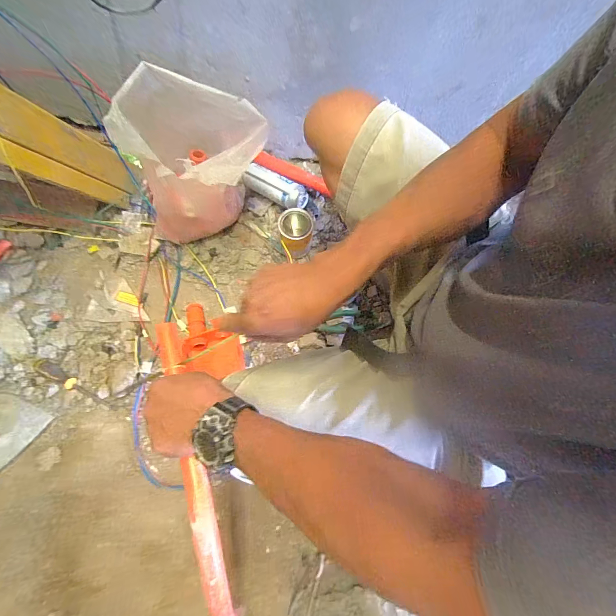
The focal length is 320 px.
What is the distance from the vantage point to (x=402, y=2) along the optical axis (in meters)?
0.530

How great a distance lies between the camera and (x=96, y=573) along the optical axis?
0.582 metres

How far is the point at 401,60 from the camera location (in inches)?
24.14

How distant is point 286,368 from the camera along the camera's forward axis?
0.447 m

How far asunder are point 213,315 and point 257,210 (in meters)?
0.316

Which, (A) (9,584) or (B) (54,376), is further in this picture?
(B) (54,376)

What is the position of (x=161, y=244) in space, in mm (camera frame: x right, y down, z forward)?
(-387, -167, 856)

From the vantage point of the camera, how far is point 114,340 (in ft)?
2.529

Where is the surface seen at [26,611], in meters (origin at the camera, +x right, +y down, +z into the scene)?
(-0.477, 0.514, 0.547)

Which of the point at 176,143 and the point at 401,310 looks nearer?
the point at 401,310

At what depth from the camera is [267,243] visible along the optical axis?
859mm

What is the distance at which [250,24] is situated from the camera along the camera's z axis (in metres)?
0.580

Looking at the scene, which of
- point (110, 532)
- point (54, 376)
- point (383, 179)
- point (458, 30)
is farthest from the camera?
point (54, 376)

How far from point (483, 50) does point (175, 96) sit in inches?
22.13

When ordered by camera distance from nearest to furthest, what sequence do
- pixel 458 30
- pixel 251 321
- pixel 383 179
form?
pixel 251 321 < pixel 383 179 < pixel 458 30

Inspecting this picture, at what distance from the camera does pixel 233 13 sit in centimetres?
57.9

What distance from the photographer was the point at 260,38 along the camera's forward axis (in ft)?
1.951

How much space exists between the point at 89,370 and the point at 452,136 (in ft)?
3.201

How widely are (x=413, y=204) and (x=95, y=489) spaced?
0.773 meters

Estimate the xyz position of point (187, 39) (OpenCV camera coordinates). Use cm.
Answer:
(-24.7, -55.0, 66.1)

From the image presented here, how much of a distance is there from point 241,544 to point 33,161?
843mm

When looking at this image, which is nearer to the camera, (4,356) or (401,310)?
(401,310)

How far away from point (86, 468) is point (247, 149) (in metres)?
0.713
